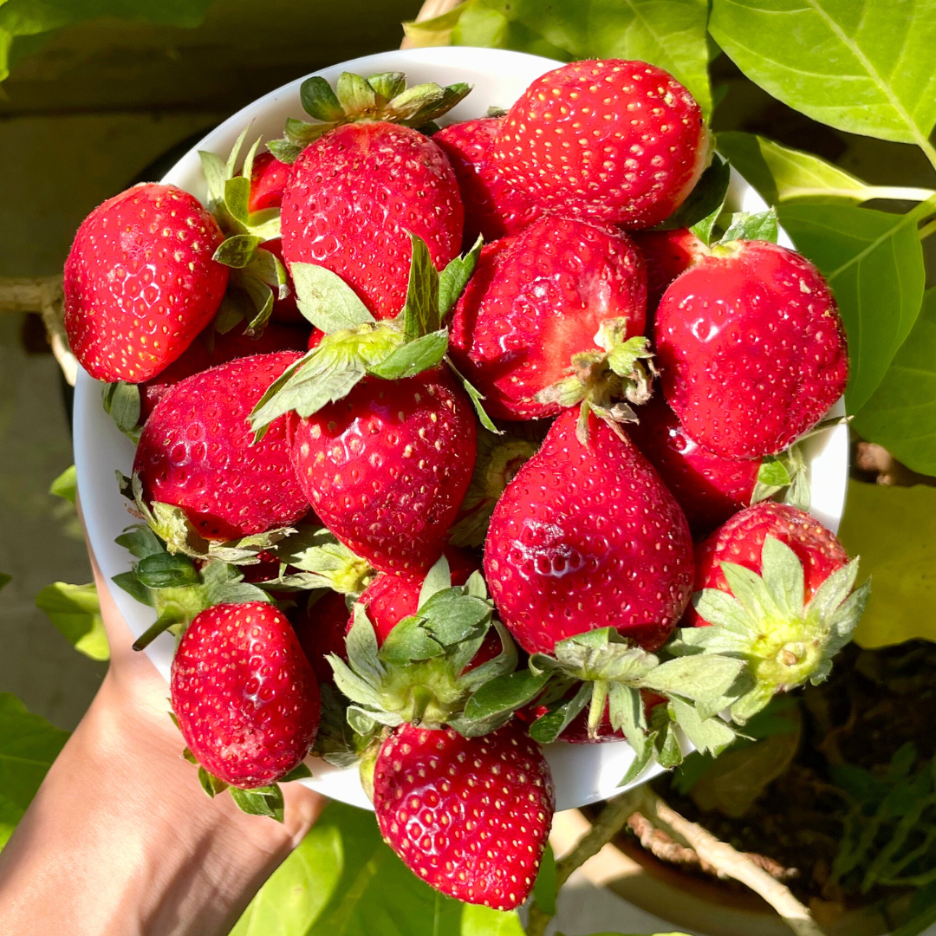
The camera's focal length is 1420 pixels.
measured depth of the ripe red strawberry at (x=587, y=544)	25.8 cm
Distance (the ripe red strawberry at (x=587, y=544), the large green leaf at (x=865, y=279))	10.4 cm
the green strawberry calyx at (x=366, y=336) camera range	24.9 cm
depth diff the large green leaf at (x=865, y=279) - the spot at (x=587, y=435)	5.6 cm
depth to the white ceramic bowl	29.6 cm
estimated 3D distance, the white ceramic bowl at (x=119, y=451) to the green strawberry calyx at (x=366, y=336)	7.4 cm
